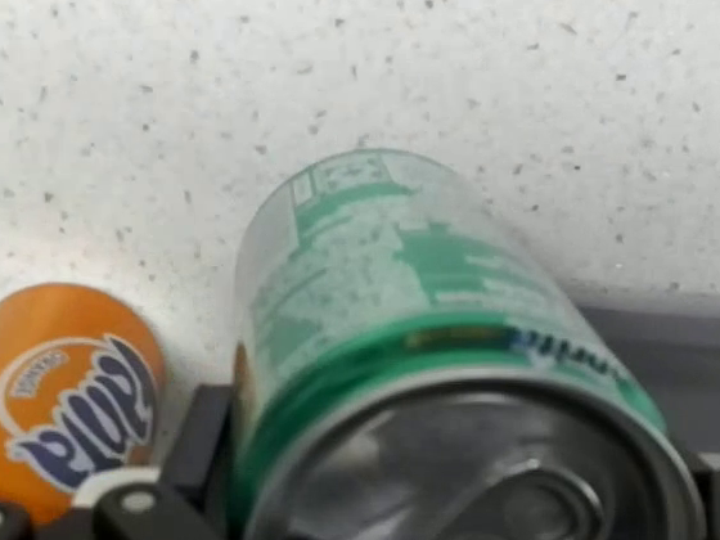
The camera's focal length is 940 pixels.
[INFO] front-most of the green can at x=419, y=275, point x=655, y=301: The green can at x=419, y=275.
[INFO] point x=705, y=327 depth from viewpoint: 10.5 inches.
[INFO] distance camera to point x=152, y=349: 10.0 inches.
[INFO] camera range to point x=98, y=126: 9.3 inches.
